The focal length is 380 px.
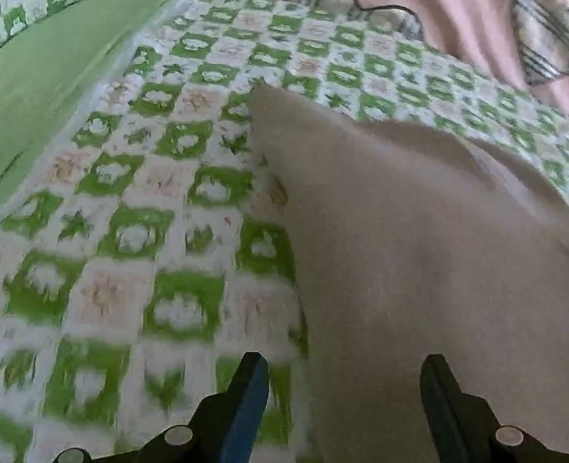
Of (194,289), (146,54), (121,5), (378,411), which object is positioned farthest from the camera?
(121,5)

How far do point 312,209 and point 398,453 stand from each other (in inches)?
4.85

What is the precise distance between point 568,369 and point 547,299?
0.043m

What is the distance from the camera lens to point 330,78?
37.6cm

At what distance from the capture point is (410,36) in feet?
1.568

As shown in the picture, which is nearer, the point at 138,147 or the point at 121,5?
the point at 138,147

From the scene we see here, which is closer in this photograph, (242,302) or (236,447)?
(236,447)

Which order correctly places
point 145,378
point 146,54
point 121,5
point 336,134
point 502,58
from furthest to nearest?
point 502,58 → point 121,5 → point 146,54 → point 336,134 → point 145,378

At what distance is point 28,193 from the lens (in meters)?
0.221

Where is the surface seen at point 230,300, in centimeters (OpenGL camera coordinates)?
(-2.9, -3.7, -20.4)

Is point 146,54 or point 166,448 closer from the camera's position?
point 166,448

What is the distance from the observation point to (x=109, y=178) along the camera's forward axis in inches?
9.69

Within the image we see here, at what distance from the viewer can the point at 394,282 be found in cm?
16.8

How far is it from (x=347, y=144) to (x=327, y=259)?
8.6 centimetres

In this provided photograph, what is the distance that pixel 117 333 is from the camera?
177 mm

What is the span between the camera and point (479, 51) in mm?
478

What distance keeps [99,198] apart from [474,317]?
0.232 meters

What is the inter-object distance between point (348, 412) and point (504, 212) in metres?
0.168

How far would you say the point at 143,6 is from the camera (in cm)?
39.6

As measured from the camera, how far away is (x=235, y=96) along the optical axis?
329 millimetres

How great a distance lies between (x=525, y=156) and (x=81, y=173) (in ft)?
1.497

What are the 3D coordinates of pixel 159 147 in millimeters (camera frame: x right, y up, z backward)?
(-95, 64, -276)

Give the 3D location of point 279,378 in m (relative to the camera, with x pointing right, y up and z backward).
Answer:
(-0.004, -0.071, -0.179)
